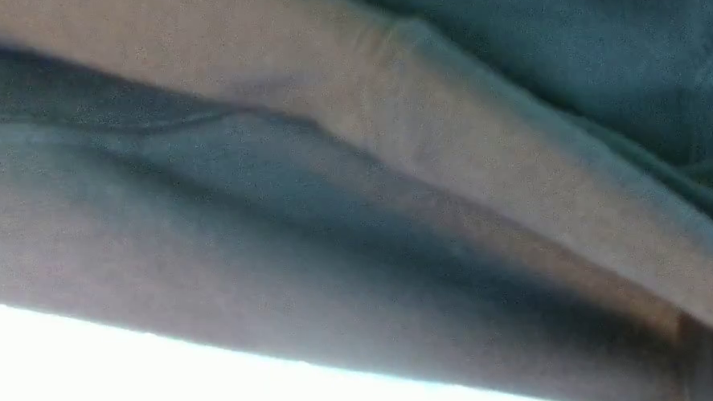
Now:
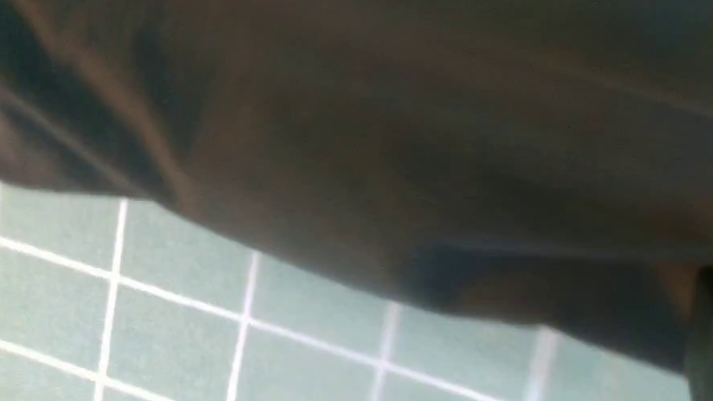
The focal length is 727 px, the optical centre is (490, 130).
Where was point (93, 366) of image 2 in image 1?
out of view
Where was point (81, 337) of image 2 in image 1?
out of view
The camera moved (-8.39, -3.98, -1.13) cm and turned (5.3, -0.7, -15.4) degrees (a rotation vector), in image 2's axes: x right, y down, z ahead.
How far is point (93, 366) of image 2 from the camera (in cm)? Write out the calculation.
Same point in image 1: out of view, so can't triangulate
Depth ≈ 24.7 cm
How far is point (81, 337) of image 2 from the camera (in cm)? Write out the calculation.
Same point in image 1: out of view, so can't triangulate
Depth ≈ 24.6 cm
